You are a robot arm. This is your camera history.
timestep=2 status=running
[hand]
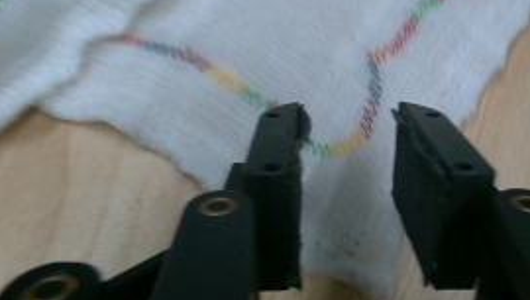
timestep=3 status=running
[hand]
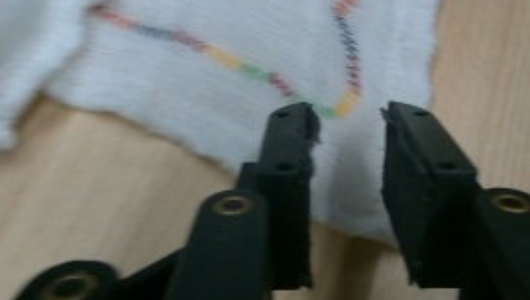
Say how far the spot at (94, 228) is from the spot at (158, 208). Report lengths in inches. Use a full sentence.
The distance separating the spot at (94, 228) and the spot at (158, 208) is roughly 0.7 in.
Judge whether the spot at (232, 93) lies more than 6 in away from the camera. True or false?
false
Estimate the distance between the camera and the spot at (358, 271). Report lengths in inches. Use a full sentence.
The image puts the spot at (358, 271) at a depth of 4.1 in.
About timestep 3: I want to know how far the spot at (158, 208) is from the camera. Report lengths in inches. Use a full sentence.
Along the camera's viewing axis, the spot at (158, 208) is 4.6 in out.
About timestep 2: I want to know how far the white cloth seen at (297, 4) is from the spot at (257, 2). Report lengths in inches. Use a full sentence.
The estimated distance from the spot at (257, 2) to the white cloth seen at (297, 4) is 0.5 in.
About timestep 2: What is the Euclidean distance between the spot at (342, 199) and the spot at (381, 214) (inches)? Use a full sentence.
The distance separating the spot at (342, 199) and the spot at (381, 214) is roughly 0.5 in.
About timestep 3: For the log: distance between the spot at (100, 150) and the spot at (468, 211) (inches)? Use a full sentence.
A string stretched from the spot at (100, 150) to the spot at (468, 211) would measure 3.8 in.
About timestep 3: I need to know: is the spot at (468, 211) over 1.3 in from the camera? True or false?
true
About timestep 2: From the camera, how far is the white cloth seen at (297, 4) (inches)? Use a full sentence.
The white cloth seen at (297, 4) appears at a camera distance of 6.0 in.
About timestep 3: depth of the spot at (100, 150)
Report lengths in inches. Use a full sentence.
Looking through the camera, the spot at (100, 150) is about 4.9 in away.
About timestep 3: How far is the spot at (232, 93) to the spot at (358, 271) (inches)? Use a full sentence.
The estimated distance from the spot at (358, 271) to the spot at (232, 93) is 2.2 in.
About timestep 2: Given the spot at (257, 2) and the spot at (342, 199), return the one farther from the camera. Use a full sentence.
As for the spot at (257, 2) and the spot at (342, 199), the farther away is the spot at (257, 2).
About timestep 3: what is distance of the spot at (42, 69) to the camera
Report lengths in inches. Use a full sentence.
From the look of it, the spot at (42, 69) is 4.8 in from the camera.
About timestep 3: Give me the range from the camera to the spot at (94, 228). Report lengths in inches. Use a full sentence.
Measured from the camera, the spot at (94, 228) is 4.6 in away.
